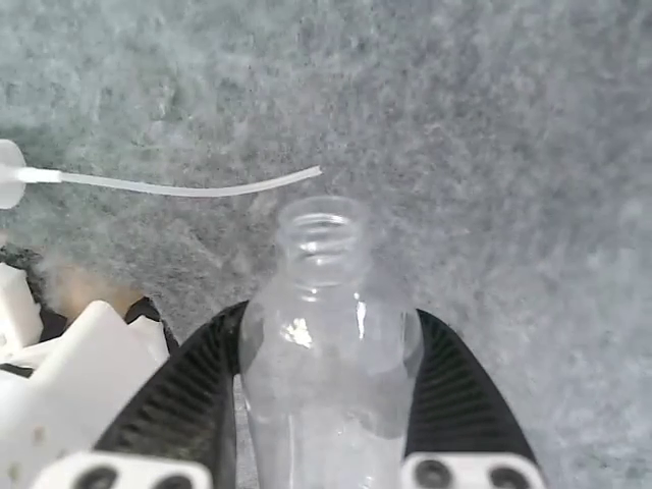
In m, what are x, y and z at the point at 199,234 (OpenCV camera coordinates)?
(-0.053, -0.004, 0.178)

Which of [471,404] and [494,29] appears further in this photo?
[494,29]

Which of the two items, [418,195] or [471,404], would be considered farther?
[418,195]

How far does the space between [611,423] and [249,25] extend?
239 millimetres

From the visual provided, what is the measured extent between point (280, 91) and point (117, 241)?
0.085 metres

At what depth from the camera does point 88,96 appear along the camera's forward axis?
15.9 centimetres

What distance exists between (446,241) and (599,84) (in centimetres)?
7.8

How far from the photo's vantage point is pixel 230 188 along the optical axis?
17.2cm

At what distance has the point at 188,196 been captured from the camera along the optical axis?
0.172 m

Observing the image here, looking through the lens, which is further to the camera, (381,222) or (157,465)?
(381,222)

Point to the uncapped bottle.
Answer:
[324, 246]

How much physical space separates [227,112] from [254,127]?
0.010 meters

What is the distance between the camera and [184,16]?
15.0cm

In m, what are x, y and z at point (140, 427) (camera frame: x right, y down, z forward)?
(-0.036, 0.033, 0.084)

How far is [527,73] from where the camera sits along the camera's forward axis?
0.163 m

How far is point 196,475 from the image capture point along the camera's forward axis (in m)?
0.073

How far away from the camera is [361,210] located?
178mm

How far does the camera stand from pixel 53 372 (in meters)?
0.131
